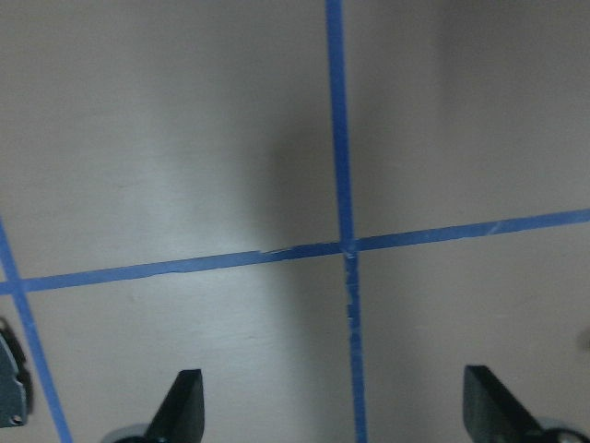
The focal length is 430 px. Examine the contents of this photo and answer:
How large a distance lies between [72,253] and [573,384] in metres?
0.414

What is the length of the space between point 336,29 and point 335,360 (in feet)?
0.798

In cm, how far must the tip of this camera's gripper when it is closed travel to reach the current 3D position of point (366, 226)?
16.4

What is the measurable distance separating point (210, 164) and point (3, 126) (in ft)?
0.446

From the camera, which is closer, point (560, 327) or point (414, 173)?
point (414, 173)

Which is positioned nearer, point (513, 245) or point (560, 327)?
point (513, 245)

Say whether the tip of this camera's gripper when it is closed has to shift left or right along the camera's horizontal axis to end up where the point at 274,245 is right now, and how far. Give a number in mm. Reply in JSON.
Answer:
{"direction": "left", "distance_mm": 29}

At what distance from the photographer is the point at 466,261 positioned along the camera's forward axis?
1.053 ft

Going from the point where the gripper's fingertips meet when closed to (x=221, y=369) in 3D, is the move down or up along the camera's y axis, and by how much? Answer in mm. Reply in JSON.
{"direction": "down", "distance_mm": 59}

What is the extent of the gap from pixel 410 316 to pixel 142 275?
0.675 feet

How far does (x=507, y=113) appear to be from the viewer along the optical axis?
289 mm

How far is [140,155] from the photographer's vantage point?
28.8 centimetres

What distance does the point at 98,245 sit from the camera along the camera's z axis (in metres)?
0.306

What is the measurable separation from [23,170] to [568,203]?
383 mm

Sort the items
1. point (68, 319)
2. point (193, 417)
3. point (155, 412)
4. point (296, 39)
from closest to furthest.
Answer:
point (193, 417) < point (296, 39) < point (68, 319) < point (155, 412)

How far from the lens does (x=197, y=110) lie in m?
0.281

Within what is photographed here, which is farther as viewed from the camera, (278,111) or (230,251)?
(230,251)

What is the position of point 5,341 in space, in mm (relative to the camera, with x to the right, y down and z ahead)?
(-221, 89, 322)

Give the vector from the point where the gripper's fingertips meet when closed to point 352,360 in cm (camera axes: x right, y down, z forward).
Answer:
(3.2, 5.2, 18.3)

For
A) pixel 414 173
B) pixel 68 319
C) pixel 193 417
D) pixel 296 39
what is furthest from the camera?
pixel 68 319

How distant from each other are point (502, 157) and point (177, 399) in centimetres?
26.8

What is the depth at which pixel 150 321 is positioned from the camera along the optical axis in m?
0.325

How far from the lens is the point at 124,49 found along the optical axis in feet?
0.879

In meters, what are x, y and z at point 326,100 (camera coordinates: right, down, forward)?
(0.019, -0.081, 0.282)

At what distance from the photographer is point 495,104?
0.943 feet

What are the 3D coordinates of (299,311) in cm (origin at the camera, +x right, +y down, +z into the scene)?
(0.1, 6.8, 32.8)

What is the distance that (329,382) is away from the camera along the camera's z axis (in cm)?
34.8
